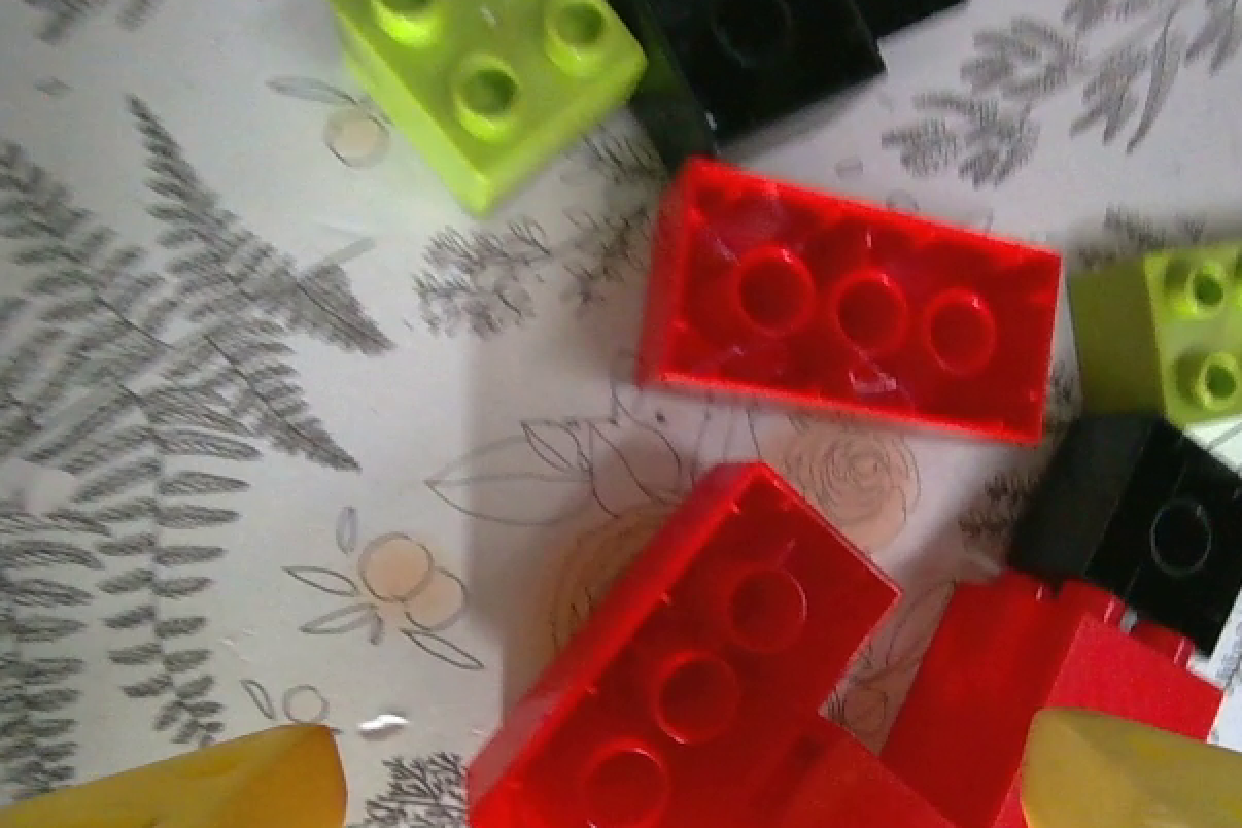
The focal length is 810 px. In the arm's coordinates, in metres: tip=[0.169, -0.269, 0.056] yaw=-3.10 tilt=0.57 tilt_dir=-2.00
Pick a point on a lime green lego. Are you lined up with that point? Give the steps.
Lime green lego: pixel (1201, 334)
Going straight down, the gripper lands at: (642, 716)
Error right in the picture ≈ 0.102 m
Error up in the picture ≈ 0.058 m
Picture right, in the arm's axes = (cos(yaw), sin(yaw)) = (cos(-3.10), sin(-3.10)) = (-0.999, -0.042)
Picture up, in the arm's axes = (-sin(yaw), cos(yaw)) = (0.042, -0.999)
Move = error right * picture right + error up * picture up = 0.102 * (-0.999, -0.042) + 0.058 * (0.042, -0.999) = (-0.099, -0.062) m
Target = tip + move = (0.169, -0.269) + (-0.099, -0.062) = (0.070, -0.331) m
Length of the move = sqrt((-0.099)^2 + (-0.062)^2) = 0.117 m
Lined up (within 0.02 m)? 0.117 >= 0.02, so no
